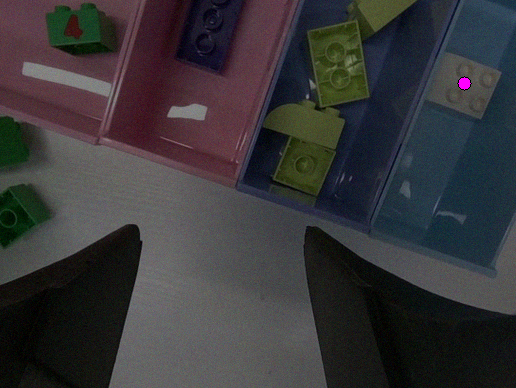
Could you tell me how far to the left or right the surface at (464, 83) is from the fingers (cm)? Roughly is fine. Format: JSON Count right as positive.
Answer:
{"right_cm": 15}
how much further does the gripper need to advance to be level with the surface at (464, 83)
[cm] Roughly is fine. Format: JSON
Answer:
{"estimate_cm": 12}
